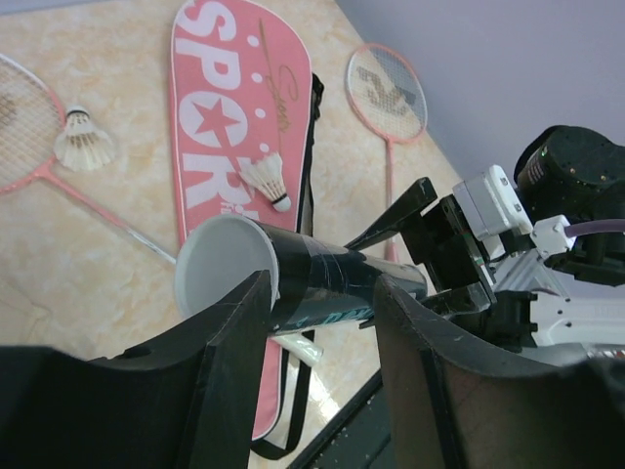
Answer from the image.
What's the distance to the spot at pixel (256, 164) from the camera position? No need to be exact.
The spot at pixel (256, 164) sits about 53 cm away.

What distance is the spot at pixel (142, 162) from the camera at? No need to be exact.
Approximately 52 cm.

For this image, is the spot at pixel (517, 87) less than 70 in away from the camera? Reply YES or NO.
YES.

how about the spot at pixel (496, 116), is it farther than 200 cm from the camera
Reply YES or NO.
NO.

